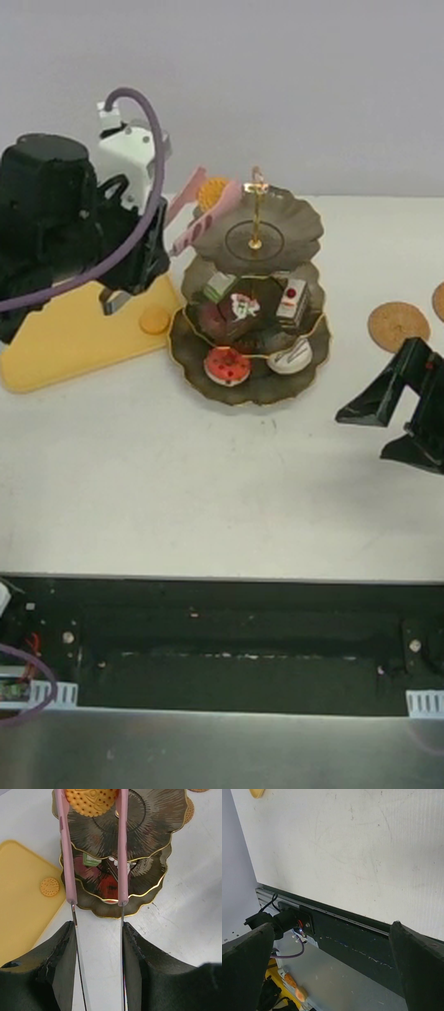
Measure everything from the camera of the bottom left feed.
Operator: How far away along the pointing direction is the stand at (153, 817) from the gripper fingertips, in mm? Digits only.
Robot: 167
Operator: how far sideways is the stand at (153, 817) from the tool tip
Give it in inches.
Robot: 3 right
